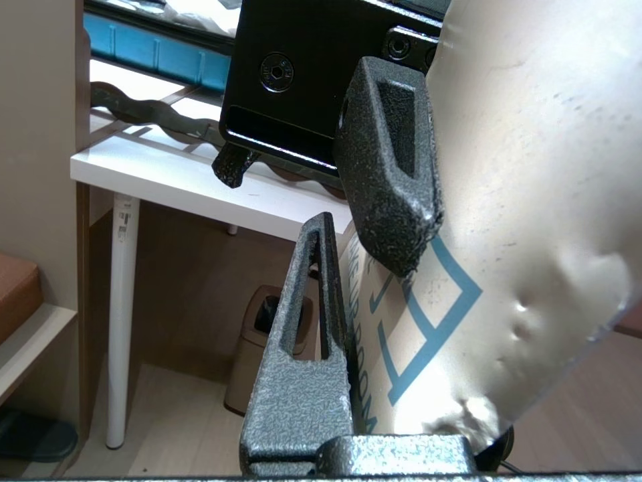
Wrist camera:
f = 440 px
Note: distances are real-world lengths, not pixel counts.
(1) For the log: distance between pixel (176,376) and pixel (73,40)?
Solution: 34.8 in
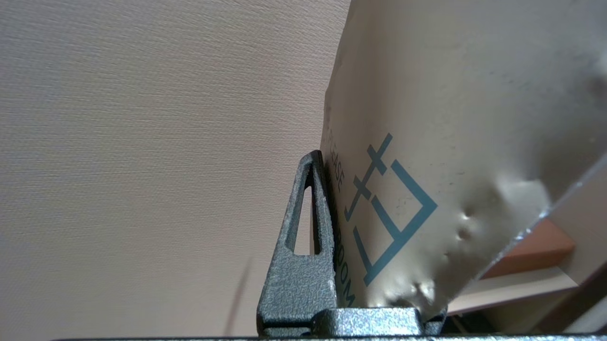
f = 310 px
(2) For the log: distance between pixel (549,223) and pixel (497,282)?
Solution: 9.6 in
